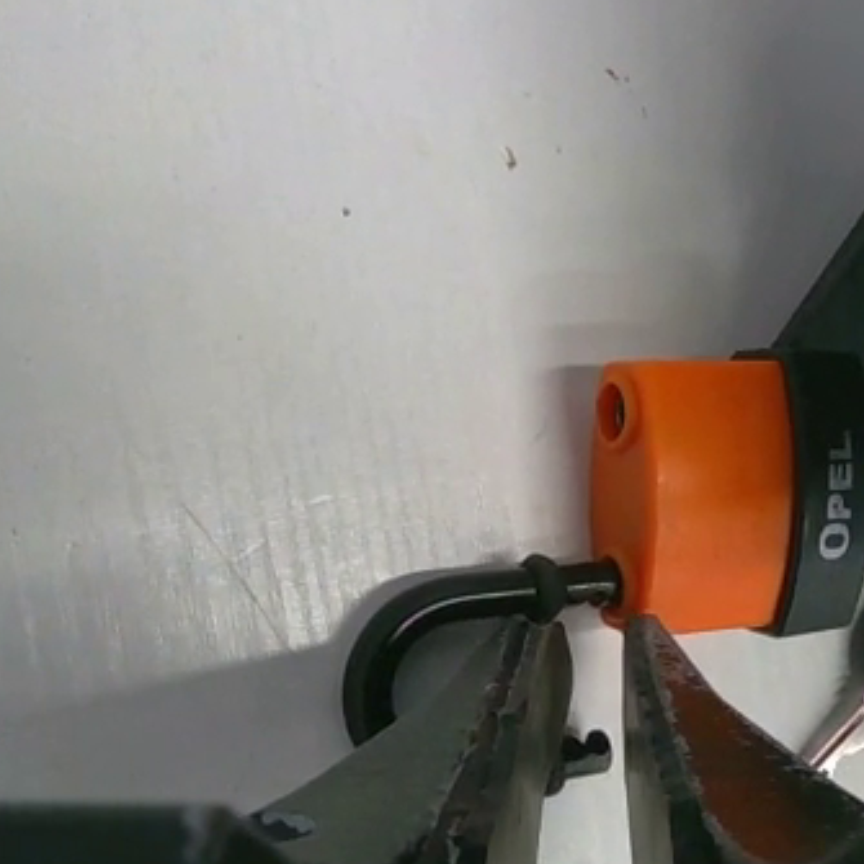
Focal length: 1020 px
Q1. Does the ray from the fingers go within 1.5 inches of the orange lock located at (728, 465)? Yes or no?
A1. yes

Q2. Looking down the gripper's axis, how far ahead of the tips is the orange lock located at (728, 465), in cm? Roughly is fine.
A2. 2 centimetres

